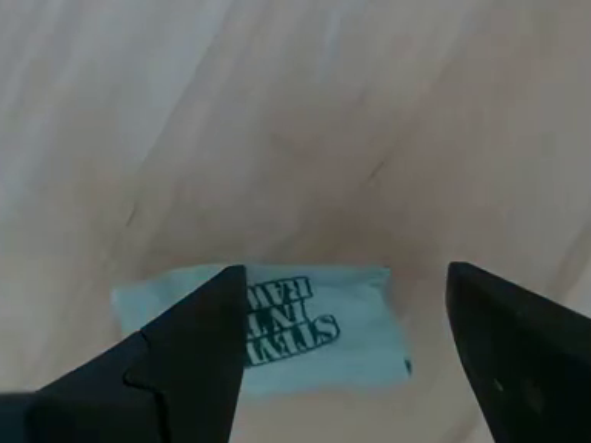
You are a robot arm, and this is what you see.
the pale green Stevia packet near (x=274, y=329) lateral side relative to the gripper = Left
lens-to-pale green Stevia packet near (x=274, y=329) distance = 11.5 centimeters
